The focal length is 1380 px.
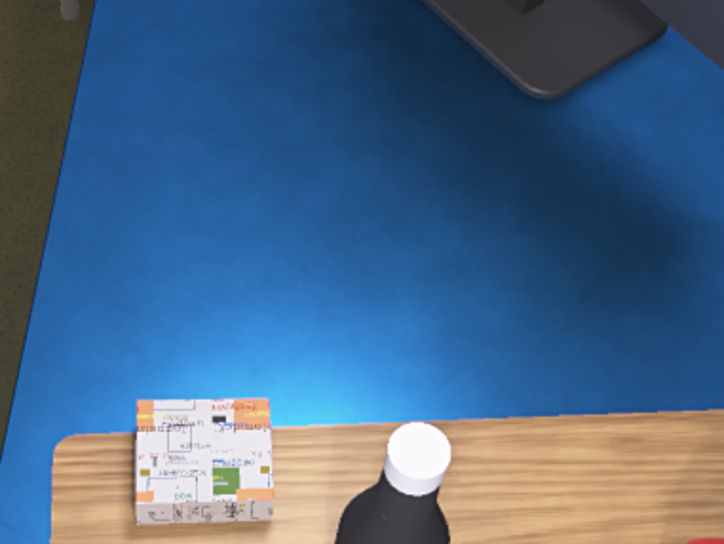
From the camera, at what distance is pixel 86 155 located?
103.5 cm

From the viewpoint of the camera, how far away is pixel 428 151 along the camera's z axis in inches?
42.35

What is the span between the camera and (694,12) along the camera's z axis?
104.4 cm

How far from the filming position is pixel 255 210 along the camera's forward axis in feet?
3.354

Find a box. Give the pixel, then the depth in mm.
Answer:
(204, 461), 860 mm

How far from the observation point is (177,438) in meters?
0.867
